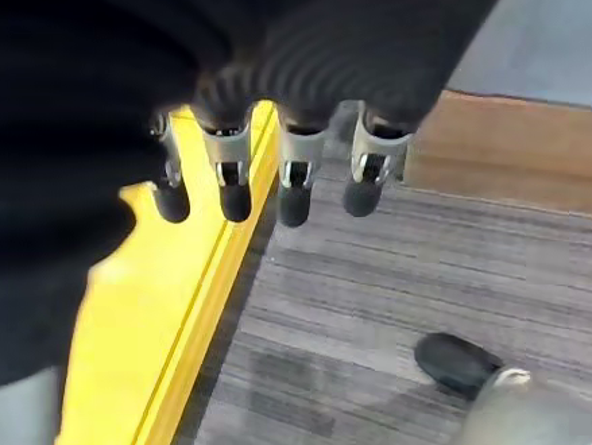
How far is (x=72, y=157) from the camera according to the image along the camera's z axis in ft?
0.167

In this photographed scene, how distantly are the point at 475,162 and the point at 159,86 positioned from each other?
64.1 centimetres

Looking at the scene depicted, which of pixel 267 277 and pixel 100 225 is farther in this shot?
pixel 267 277

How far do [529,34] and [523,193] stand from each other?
0.812ft

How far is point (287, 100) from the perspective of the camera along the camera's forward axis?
100 mm

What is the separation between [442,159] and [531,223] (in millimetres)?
163

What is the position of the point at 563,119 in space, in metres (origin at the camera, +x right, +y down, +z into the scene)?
(0.305, -0.114, 0.553)

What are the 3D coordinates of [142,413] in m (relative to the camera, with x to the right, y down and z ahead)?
(-0.145, 0.180, 0.370)

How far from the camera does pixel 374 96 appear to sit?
10.8 centimetres

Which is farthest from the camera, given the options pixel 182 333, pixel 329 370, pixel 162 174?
pixel 329 370

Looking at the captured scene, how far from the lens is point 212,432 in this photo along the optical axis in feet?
1.841

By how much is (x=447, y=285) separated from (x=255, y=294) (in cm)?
27.8

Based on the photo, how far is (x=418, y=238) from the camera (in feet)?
2.187

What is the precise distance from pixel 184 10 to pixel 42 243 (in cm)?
3.4

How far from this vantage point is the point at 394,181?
2.373ft

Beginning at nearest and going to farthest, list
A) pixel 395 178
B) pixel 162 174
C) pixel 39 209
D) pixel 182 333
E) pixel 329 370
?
pixel 39 209 → pixel 162 174 → pixel 182 333 → pixel 329 370 → pixel 395 178

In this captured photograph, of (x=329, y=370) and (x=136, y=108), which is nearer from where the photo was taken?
(x=136, y=108)

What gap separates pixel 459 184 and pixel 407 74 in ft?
2.046

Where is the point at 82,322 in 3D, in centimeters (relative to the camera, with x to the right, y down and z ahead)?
(-21.9, 10.2, 40.8)

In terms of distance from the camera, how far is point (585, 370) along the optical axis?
0.568m

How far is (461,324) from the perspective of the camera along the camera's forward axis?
0.607m

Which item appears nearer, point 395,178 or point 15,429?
point 15,429

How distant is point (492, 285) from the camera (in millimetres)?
633
